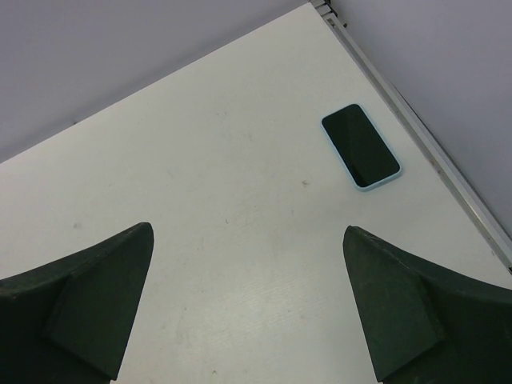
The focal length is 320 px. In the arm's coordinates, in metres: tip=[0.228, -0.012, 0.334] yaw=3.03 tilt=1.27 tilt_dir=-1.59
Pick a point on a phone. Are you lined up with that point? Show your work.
Phone: pixel (372, 166)
Going straight down, the gripper lands at: (318, 289)
Gap right in the picture ≈ 0.097 m
Gap up in the picture ≈ 0.180 m
Picture right, in the arm's axes = (cos(yaw), sin(yaw)) = (cos(3.03), sin(3.03)) = (-0.994, 0.111)
Picture up, in the arm's axes = (-sin(yaw), cos(yaw)) = (-0.111, -0.994)
Move = gap right * picture right + gap up * picture up = 0.097 * (-0.994, 0.111) + 0.180 * (-0.111, -0.994) = (-0.116, -0.168) m
Goal = tip + move = (0.228, -0.012) + (-0.116, -0.168) = (0.112, -0.180) m
Distance to move = sqrt((-0.116)^2 + (-0.168)^2) = 0.204 m
Lined up (within 0.02 m)? 0.204 >= 0.02, so no
